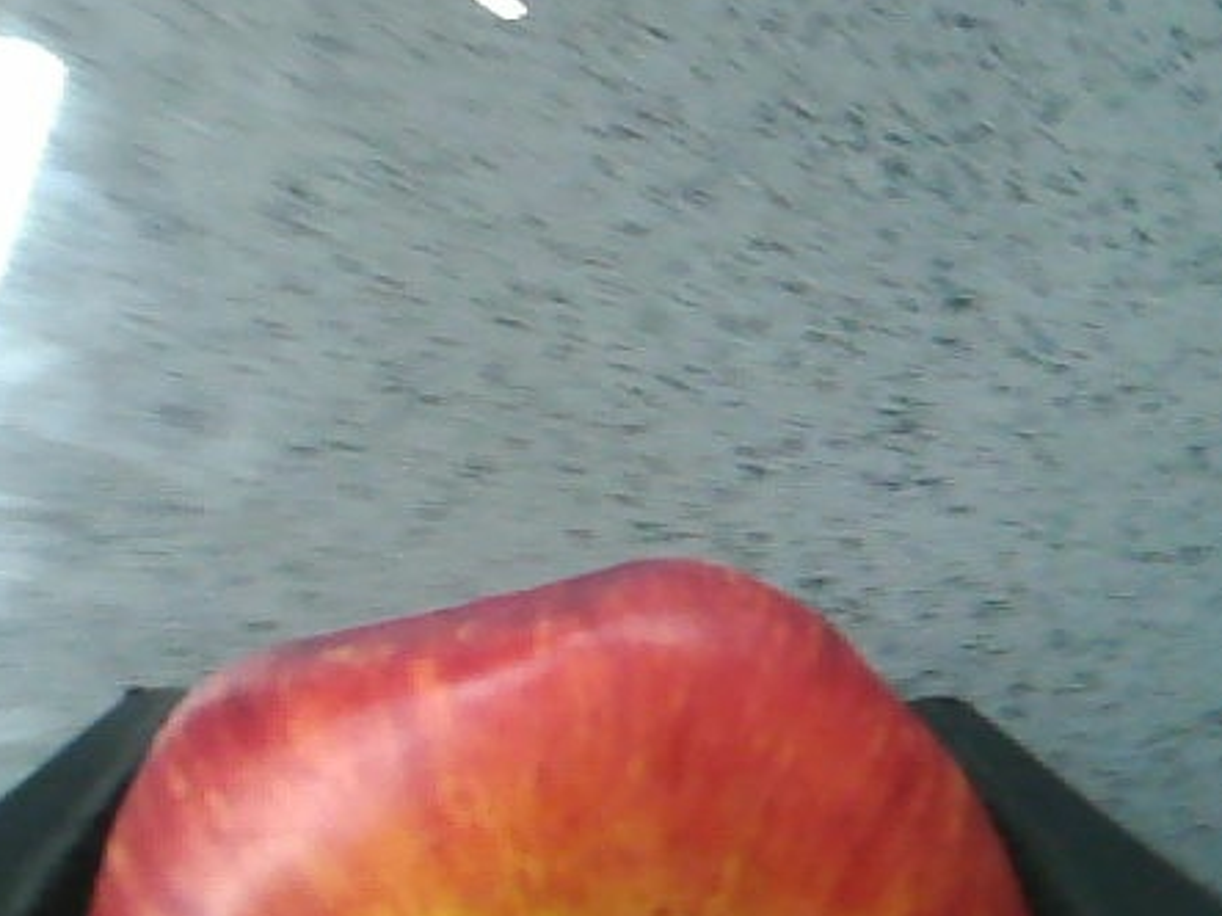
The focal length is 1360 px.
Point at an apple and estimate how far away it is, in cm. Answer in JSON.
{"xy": [591, 867], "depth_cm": 7.9}
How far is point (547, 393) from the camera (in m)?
0.238
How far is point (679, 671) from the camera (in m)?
0.083
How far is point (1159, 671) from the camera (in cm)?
23.2
